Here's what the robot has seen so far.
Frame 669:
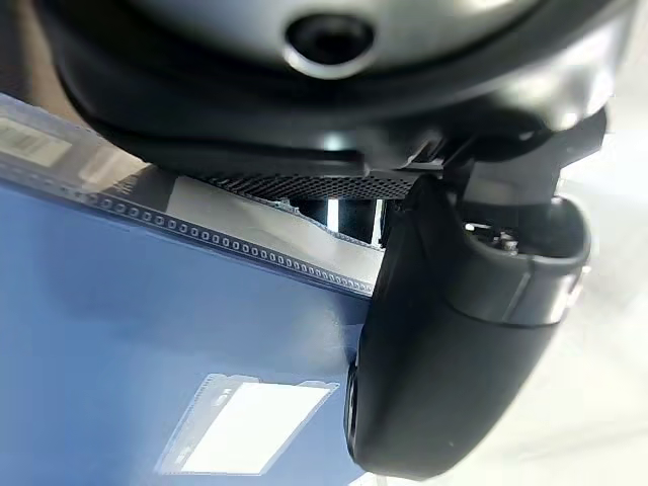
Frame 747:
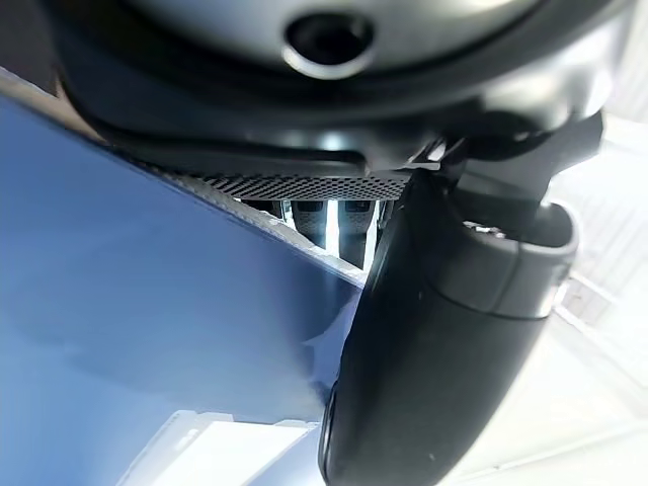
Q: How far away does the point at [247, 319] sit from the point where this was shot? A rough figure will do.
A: 104mm.
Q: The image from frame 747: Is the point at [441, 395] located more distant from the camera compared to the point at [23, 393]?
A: nope
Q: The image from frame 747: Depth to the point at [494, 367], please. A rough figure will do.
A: 63mm or so.
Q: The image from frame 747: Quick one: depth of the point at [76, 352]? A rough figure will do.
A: I'd estimate 99mm.
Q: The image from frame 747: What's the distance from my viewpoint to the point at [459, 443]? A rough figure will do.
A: Close to 77mm.
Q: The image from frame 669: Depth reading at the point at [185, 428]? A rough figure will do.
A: It's roughly 112mm from the lens.
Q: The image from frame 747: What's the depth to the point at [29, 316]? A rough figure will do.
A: It's about 88mm away.
